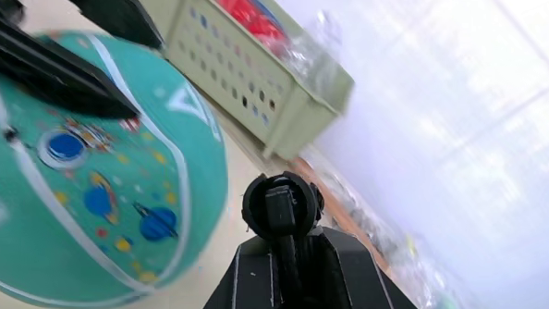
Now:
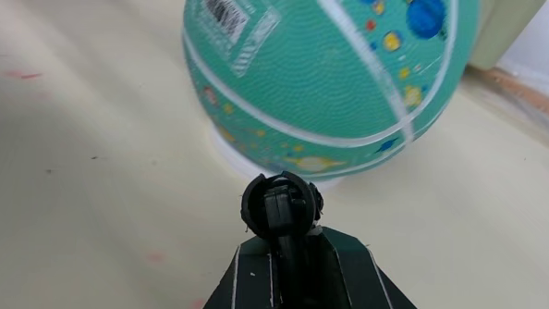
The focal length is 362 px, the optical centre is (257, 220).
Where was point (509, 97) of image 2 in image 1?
hidden
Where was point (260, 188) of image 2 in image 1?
on the gripper
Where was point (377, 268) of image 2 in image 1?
on the gripper
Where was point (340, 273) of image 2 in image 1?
on the gripper
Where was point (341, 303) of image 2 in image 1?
on the gripper
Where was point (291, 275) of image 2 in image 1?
on the gripper
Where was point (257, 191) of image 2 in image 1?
on the gripper
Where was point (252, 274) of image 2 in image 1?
on the gripper
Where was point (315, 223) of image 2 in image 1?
on the gripper
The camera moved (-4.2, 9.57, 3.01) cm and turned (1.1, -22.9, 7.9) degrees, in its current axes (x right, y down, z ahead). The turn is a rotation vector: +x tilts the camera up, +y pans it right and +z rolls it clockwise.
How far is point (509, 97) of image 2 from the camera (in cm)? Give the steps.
Same point in image 1: hidden, so can't triangulate
Estimated depth ≈ 47.5 cm
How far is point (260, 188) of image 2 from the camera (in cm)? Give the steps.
Same point in image 1: it moves with the camera, so can't triangulate
Estimated depth ≈ 9.1 cm
